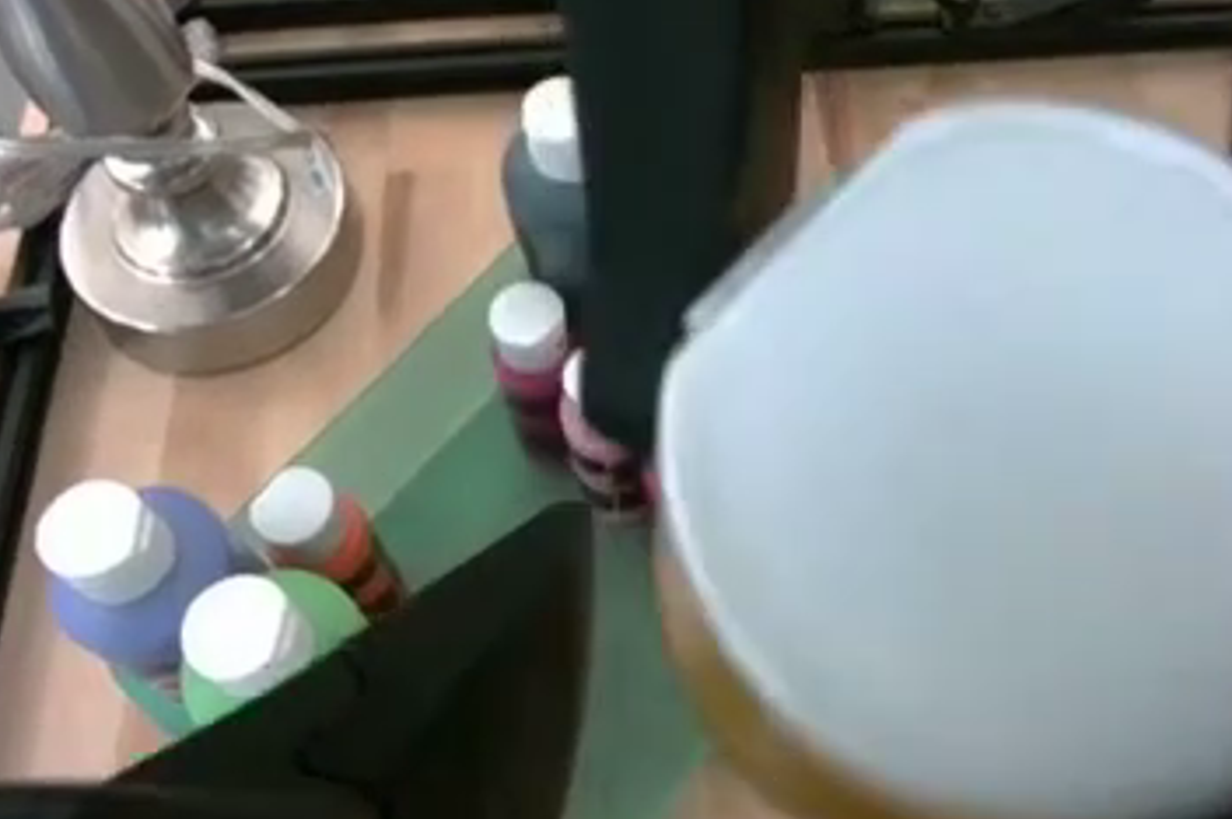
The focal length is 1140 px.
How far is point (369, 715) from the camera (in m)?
0.07
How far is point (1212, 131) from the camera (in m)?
0.59
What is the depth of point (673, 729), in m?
0.43
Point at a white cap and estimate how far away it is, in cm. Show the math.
Location: (99, 533)
Edge pixels: (56, 496), (148, 587)
Size in pixels = sqrt((148 - 56)**2 + (587 - 496)**2) = 129 px
True size ~ 3.3 cm
Distance = focal length * true size / size in pixels = 1140 * 3.3 / 129 = 29.2 cm
